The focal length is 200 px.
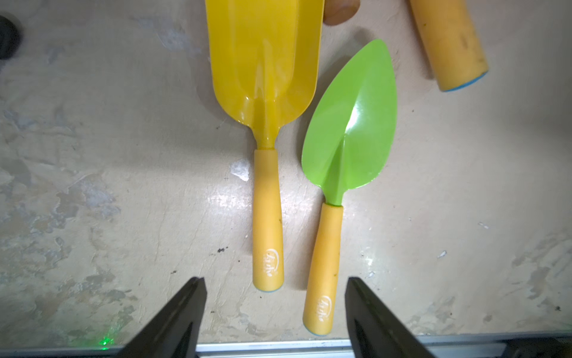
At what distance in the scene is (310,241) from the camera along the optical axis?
0.18 meters

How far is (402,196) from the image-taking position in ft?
0.60

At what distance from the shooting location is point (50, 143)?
0.13 m

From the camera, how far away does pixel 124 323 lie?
18.0 cm

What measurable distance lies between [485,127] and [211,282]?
0.27 meters

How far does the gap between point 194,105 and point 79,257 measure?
0.14 m

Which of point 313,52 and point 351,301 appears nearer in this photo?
point 351,301

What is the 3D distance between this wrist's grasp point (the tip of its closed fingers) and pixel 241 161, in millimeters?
86

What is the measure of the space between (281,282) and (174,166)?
11.4 centimetres

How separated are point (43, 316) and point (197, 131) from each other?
0.20m

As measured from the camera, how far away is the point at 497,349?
27.1 cm

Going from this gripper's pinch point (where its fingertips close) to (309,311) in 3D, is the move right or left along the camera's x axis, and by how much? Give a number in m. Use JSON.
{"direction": "right", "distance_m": 0.027}

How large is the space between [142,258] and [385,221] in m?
0.21

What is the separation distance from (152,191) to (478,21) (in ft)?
0.89

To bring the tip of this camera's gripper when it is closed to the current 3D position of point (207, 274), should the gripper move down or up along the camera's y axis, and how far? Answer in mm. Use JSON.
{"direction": "down", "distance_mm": 32}

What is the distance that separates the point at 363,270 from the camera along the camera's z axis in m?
0.20

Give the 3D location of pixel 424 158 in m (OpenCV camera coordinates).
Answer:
(0.129, -0.013, 0.174)

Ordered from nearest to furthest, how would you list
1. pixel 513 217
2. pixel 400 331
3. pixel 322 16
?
pixel 400 331 < pixel 322 16 < pixel 513 217

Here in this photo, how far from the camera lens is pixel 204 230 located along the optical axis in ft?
0.54

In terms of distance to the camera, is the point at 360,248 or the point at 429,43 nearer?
the point at 429,43

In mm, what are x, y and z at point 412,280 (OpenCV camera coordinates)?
(147, 108, 215)

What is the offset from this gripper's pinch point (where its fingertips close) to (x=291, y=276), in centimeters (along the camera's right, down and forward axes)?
(1.4, 4.0, 9.4)

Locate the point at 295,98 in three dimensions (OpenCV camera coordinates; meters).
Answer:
(0.012, -0.046, 0.131)

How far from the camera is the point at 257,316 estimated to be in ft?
0.65

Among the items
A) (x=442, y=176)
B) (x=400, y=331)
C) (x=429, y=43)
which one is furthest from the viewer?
(x=442, y=176)

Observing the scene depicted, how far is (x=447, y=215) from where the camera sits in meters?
0.20

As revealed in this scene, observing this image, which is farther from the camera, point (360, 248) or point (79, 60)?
point (360, 248)
